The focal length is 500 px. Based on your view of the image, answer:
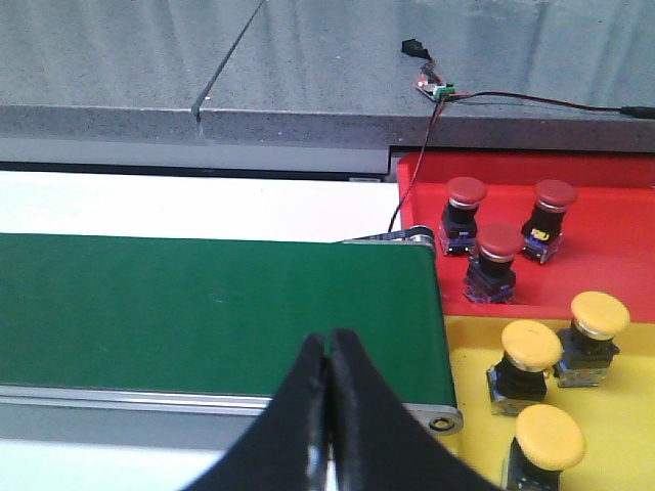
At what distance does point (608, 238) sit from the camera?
526 millimetres

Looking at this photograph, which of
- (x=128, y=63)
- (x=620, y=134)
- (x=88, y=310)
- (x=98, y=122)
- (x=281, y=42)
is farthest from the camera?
(x=281, y=42)

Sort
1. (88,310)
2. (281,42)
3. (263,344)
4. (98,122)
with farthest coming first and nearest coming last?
(281,42) → (98,122) → (88,310) → (263,344)

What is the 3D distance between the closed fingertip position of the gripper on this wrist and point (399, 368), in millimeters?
228

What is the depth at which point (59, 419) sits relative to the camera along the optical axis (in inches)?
15.29

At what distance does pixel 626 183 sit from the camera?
0.59 meters

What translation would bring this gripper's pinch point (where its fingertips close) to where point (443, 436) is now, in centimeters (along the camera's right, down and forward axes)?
(7.4, 10.0, 21.3)

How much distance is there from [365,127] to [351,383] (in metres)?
0.50

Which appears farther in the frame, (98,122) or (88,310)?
(98,122)

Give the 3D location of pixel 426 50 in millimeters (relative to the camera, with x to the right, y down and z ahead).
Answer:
(134, -242, 670)

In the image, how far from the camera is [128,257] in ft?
1.37

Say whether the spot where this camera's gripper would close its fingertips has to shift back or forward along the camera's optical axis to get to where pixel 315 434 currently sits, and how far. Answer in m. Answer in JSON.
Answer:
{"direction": "back", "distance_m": 0.042}

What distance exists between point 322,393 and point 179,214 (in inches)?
20.44

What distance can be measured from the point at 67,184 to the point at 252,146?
9.25 inches

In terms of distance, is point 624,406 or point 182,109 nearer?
point 624,406

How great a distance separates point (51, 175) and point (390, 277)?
1.568 ft

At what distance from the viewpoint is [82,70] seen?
2.131ft

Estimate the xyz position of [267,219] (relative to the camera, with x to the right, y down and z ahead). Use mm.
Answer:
(-64, -16, 568)

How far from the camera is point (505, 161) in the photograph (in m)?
0.58

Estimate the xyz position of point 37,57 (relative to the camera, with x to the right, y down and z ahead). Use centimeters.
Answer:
(-38.8, -23.8, 68.7)

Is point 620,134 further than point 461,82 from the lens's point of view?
No

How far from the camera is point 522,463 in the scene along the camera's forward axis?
1.006ft

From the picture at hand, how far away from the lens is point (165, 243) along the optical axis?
16.89 inches

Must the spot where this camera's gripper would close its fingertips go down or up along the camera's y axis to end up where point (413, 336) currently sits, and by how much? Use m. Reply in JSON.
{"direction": "down", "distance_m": 0.039}

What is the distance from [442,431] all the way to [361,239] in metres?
0.17

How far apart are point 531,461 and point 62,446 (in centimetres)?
32.0

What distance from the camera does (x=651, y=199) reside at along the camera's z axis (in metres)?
0.58
